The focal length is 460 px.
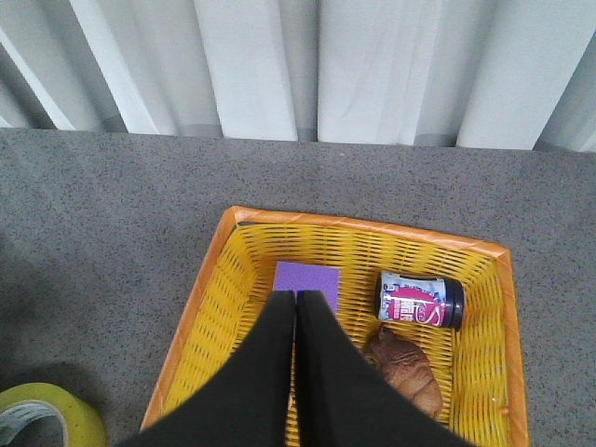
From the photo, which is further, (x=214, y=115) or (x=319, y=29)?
(x=214, y=115)

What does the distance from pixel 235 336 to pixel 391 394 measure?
1.322ft

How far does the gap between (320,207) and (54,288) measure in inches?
12.27

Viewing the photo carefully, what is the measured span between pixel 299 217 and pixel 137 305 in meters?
0.20

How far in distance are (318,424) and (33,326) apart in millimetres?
513

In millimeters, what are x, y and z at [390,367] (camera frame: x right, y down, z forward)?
(86, 138, 412)

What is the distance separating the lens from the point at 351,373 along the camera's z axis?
0.249 ft

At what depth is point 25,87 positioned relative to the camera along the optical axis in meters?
0.61

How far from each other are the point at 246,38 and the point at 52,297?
1.141ft

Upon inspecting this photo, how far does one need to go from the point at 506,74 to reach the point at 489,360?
29.7 centimetres

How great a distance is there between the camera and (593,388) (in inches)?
16.85

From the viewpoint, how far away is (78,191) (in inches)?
22.86

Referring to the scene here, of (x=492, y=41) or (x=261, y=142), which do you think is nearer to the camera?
(x=492, y=41)

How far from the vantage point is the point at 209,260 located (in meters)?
0.44

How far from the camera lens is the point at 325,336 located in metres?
0.09

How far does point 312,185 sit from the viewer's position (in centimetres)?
57.0

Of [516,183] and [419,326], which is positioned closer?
[419,326]

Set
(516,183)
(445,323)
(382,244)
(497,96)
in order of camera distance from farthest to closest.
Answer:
(516,183)
(497,96)
(382,244)
(445,323)

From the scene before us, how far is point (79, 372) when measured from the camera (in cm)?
45.6

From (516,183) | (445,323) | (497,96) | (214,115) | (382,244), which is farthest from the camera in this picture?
(214,115)

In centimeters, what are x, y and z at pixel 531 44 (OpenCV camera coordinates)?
(23.4, -16.7, 45.8)

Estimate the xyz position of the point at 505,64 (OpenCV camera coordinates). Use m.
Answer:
(0.221, -0.155, 0.485)

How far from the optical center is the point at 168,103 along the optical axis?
0.61 metres
